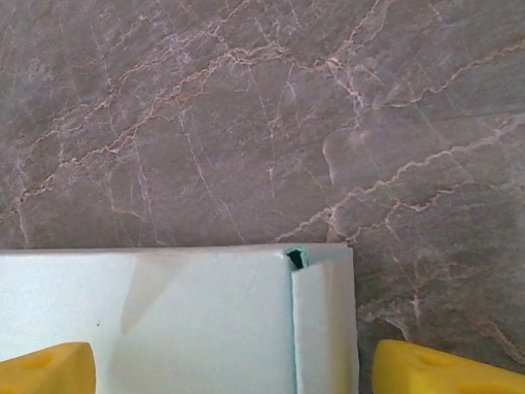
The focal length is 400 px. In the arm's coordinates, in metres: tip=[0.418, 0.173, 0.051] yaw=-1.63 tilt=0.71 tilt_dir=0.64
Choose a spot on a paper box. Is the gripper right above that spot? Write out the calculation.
Paper box: pixel (223, 346)
Spot straight below the gripper: (233, 359)
Offset right in the picture ≈ -0.001 m
Offset up in the picture ≈ 0.003 m
Picture right, in the arm's axes = (cos(yaw), sin(yaw)) = (cos(-1.63), sin(-1.63)) = (-0.059, -0.998)
Picture up, in the arm's axes = (-sin(yaw), cos(yaw)) = (0.998, -0.059)
Move = offset right × picture right + offset up × picture up = -0.001 × (-0.059, -0.998) + 0.003 × (0.998, -0.059) = (0.003, 0.001) m
Goal = tip + move = (0.418, 0.173) + (0.003, 0.001) = (0.421, 0.174) m
Length of the move = √(0.003² + 0.001²) = 0.003 m
Lined up (within 0.02 m)? 0.003 < 0.02, so yes
